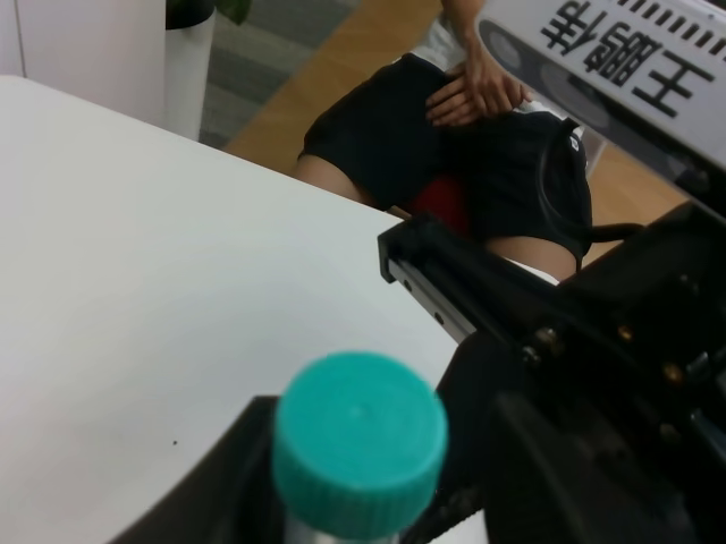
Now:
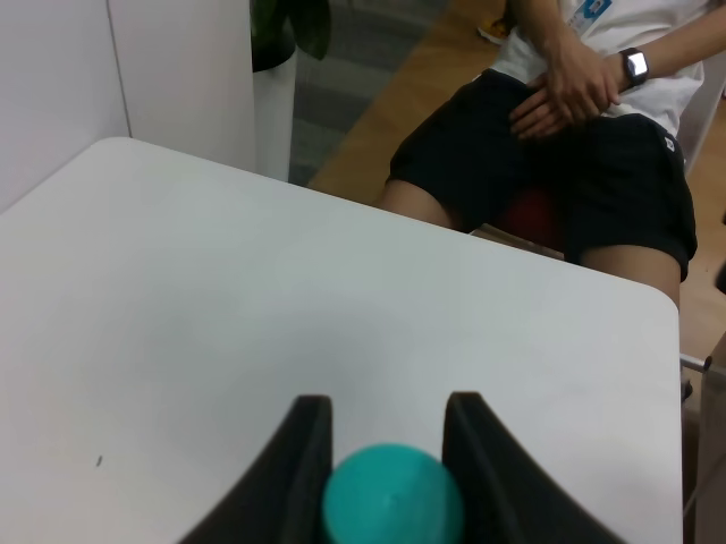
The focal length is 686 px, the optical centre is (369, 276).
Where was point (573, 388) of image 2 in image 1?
hidden
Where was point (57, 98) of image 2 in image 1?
out of view
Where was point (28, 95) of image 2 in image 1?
out of view
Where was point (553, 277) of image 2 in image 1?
hidden
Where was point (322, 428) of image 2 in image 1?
on the gripper
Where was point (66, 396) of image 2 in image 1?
out of view
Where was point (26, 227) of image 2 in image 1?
out of view
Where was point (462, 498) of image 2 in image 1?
on the gripper
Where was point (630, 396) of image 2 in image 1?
hidden
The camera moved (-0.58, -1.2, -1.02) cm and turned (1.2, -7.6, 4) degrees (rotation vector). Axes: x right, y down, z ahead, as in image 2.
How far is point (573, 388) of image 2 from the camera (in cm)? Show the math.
In image 1: hidden, so can't triangulate
Depth by eye ≈ 40.5 cm
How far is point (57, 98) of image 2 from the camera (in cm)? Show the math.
In image 1: out of view, so can't triangulate
Depth by eye ≈ 49.0 cm
